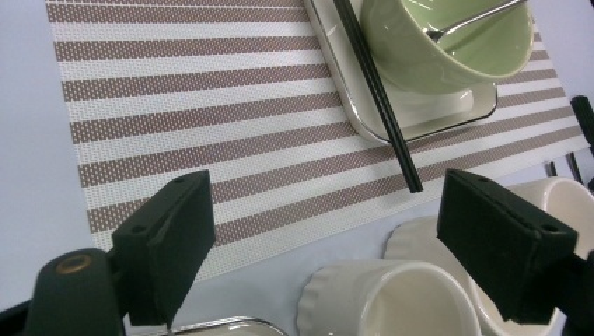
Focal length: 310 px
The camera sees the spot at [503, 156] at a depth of 270 millimeters.
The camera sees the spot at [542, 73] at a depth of 328 millimeters.
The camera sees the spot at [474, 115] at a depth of 253 millimeters.
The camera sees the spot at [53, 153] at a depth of 146 millimeters.
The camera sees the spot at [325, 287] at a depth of 148 millimeters.
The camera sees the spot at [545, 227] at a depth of 67 millimeters.
